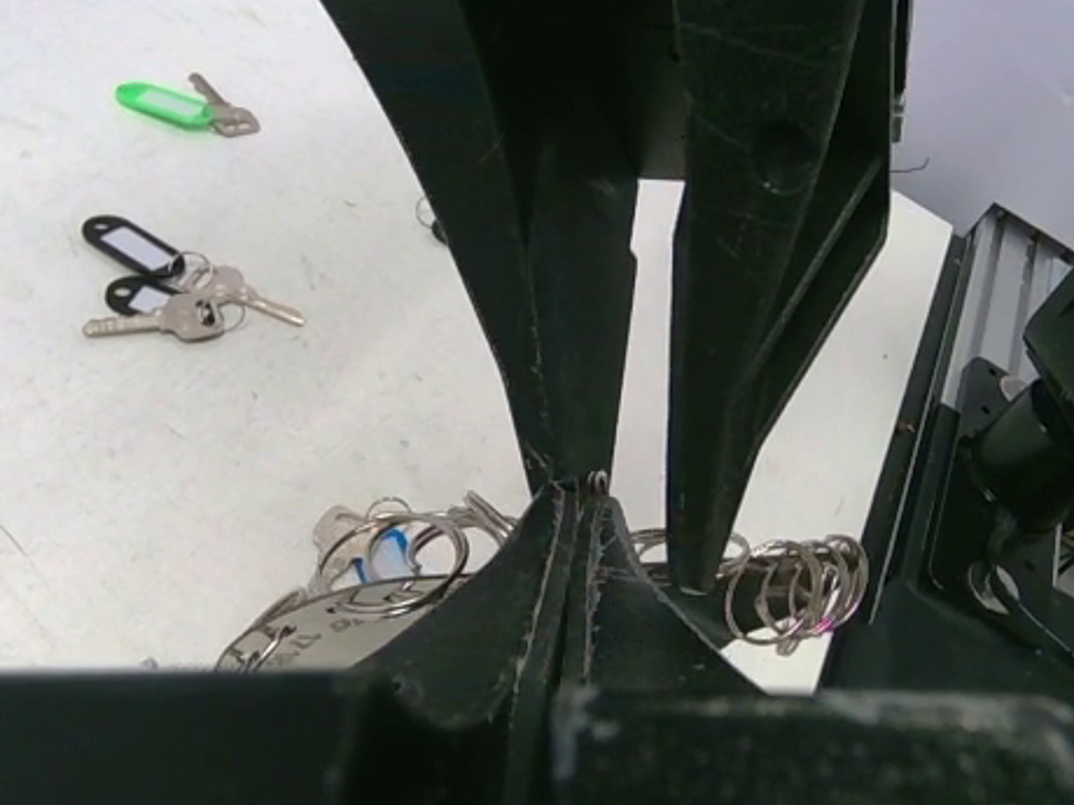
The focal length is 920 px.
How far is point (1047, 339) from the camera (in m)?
0.443
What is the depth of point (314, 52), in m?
0.543
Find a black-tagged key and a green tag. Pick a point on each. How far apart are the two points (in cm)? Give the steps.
Black-tagged key: pixel (110, 234), depth: about 40.5 cm
Green tag: pixel (183, 110), depth: about 46.7 cm
Offset across the image: about 7.5 cm
Depth offset = 46.7 - 40.5 = 6.2 cm
Total distance = sqrt(offset across the image^2 + depth offset^2) = sqrt(7.5^2 + 6.2^2) = 9.7 cm
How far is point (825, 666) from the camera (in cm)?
40.6
